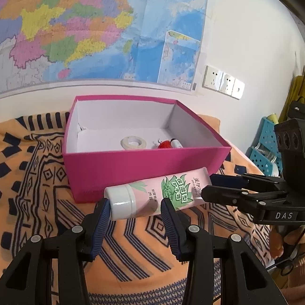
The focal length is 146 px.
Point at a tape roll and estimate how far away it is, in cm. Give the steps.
Position in the image: (134, 142)
Edges: (120, 143), (146, 141)
Span in pixels = sqrt((146 - 120)**2 + (143 - 141)**2) = 26 px
Real span ~ 6.5 cm
Depth = focal length * real span / span in pixels = 146 * 6.5 / 26 = 36.5 cm
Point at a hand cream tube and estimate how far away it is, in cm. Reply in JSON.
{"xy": [154, 194], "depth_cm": 13.5}
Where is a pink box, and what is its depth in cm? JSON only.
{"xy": [147, 168], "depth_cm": 20.9}
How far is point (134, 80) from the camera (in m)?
0.372
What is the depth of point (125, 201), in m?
0.122
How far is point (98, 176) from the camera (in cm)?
19.4
